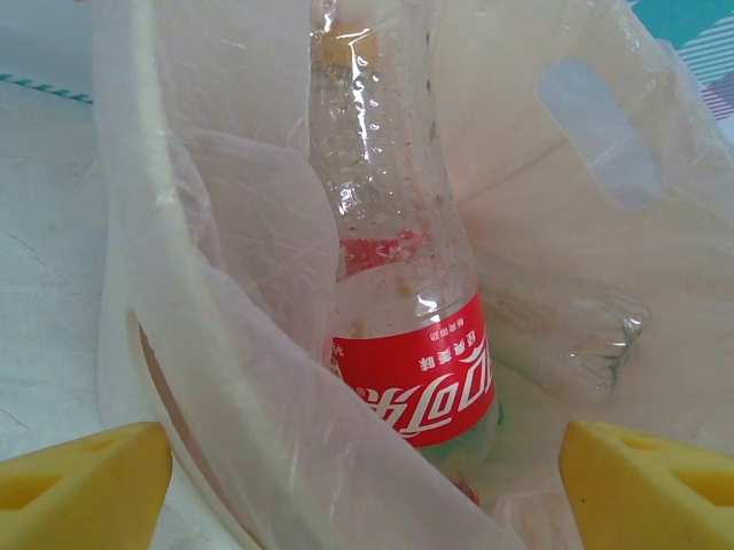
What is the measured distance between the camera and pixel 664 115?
220mm

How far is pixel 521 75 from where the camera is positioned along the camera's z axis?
0.781 feet

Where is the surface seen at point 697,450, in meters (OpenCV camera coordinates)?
(0.057, 0.030, 0.076)

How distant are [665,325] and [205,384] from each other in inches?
9.47

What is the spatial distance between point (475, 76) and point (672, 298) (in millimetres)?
155

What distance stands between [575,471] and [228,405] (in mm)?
68

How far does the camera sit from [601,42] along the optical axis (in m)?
0.218

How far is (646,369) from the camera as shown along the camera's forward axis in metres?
0.231

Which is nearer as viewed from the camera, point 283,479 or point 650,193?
point 283,479

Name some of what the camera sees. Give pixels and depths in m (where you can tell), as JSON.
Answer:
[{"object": "translucent liner", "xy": [252, 378], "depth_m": 0.074}, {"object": "cola bottle", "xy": [401, 287]}]

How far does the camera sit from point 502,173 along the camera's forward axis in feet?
0.907

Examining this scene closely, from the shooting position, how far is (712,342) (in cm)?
21.3

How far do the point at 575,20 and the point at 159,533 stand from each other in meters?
0.378

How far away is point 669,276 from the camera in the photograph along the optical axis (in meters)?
0.230

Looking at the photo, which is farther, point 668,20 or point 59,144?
point 668,20

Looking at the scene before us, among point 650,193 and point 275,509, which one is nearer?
point 275,509

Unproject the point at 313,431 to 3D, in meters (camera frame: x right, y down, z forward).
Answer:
(-0.008, 0.026, 0.076)

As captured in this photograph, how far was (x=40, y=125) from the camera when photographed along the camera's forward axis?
335 mm
